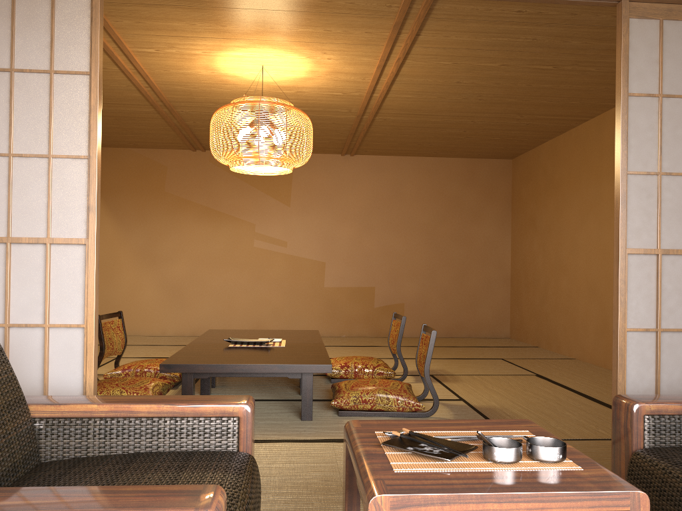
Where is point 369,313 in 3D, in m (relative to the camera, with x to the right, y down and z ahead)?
(0.39, 0.64, 8.10)

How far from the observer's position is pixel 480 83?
16.3ft

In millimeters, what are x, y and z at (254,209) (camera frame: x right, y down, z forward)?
(-1166, -786, 7986)

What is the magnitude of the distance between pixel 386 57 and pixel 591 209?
9.70 ft

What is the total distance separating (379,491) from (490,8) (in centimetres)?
325

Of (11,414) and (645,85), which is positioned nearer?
(11,414)

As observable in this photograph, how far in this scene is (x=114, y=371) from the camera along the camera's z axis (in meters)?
4.45

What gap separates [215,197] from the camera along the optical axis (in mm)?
7949

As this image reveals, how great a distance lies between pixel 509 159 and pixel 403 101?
3259mm

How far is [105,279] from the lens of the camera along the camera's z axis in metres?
7.83

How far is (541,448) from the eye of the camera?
1266mm

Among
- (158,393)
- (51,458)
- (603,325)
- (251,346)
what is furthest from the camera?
(603,325)

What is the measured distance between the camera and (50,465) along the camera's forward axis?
5.11ft

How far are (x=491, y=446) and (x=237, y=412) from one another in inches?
29.2

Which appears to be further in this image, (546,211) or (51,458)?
(546,211)

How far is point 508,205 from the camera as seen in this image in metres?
8.26

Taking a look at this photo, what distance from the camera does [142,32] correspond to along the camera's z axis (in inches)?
157

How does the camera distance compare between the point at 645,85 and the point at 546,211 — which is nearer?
the point at 645,85

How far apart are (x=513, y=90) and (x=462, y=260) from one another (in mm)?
3385

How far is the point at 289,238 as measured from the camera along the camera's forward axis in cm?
802

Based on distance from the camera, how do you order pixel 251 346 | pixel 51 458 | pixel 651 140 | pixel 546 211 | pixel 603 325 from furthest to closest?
pixel 546 211, pixel 603 325, pixel 251 346, pixel 651 140, pixel 51 458

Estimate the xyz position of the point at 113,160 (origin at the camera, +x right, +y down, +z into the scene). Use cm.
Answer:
(-302, -142, 784)

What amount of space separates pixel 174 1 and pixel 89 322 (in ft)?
7.58
